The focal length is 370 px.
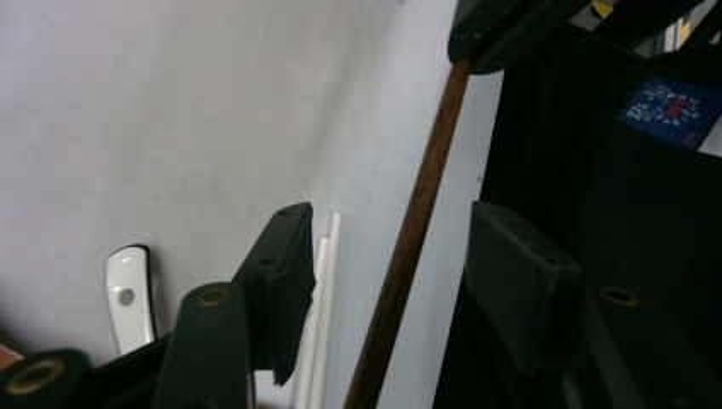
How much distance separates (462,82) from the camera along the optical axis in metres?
0.120

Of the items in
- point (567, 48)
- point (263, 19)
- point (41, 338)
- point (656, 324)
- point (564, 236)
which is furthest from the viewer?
point (567, 48)

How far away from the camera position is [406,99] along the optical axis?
0.183 metres

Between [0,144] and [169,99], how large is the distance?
64 millimetres

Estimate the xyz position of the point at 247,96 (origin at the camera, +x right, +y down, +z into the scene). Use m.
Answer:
(-0.051, -0.049, 0.167)

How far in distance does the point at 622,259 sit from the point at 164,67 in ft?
0.840

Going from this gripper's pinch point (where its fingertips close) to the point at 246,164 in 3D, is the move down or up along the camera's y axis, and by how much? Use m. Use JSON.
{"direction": "up", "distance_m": 0.025}

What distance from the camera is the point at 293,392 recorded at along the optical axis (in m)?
0.159

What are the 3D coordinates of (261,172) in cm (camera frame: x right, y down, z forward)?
(-4.4, -1.4, 16.5)

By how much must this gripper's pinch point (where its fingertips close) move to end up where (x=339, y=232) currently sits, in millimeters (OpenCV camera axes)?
(-19, 5, 56)

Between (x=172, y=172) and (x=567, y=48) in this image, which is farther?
(x=567, y=48)

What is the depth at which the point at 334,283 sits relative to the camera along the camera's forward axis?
167 millimetres

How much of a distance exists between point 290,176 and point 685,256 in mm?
212

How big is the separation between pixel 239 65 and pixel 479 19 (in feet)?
0.356

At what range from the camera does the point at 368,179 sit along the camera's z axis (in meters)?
0.175

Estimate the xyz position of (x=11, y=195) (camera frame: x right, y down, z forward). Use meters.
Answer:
(-0.137, -0.004, 0.144)

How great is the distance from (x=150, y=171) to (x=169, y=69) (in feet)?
0.151

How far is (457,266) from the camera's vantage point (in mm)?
181

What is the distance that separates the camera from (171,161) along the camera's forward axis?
158 mm

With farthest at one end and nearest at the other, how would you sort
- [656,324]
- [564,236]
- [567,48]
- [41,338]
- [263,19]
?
[567,48] → [564,236] → [263,19] → [41,338] → [656,324]

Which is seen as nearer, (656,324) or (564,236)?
(656,324)

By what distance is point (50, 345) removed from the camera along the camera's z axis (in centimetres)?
14.2

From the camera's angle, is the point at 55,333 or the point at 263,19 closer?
the point at 55,333

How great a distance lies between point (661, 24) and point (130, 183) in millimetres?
463

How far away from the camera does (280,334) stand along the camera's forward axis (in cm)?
7.2

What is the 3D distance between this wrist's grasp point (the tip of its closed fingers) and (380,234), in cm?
6.1

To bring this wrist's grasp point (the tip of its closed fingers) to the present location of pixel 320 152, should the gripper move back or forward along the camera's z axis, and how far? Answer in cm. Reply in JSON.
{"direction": "forward", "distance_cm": 5.8}
